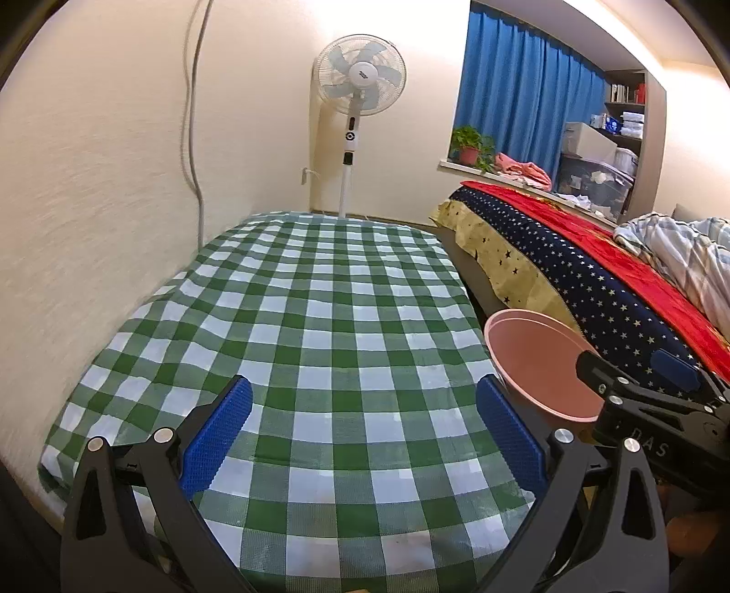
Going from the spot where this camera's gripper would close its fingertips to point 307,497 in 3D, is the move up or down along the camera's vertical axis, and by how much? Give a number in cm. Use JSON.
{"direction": "down", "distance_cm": 10.4}

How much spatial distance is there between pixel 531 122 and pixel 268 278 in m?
2.582

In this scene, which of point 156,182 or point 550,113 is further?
point 550,113

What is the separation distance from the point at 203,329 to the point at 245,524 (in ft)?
0.701

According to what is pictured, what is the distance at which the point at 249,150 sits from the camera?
57.9 centimetres

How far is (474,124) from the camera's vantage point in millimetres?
1868

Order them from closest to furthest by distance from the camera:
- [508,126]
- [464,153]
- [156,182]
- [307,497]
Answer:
[307,497]
[156,182]
[464,153]
[508,126]

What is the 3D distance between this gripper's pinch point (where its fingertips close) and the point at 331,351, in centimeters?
17.4

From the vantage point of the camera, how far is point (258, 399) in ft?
0.749

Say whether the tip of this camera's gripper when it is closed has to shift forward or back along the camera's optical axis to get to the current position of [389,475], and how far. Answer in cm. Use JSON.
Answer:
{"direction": "forward", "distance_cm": 5.2}

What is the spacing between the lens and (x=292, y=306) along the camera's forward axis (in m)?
0.357

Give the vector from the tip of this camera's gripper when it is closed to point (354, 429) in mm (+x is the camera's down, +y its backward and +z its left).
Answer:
(76, -88, 9)

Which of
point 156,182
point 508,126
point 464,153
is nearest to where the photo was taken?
point 156,182

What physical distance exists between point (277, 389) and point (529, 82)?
2827mm

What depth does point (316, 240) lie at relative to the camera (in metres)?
0.574

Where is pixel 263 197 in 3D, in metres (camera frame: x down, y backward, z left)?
(-0.302, -0.769, 0.306)

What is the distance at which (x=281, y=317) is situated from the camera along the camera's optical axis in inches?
13.13

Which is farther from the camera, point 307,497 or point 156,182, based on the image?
point 156,182

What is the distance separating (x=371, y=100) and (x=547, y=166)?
187.4cm

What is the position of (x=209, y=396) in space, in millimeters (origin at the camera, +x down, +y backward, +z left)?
(87, -211, 138)

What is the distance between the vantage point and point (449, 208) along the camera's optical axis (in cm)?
119.9

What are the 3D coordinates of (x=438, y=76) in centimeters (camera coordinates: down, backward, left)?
(-128.3, -121.6, -42.4)

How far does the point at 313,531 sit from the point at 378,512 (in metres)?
0.047

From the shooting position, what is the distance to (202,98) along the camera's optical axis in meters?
0.315

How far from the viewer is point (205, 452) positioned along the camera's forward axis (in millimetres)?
67

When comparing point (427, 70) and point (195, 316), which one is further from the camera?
point (427, 70)

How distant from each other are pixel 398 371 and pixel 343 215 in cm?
130.9
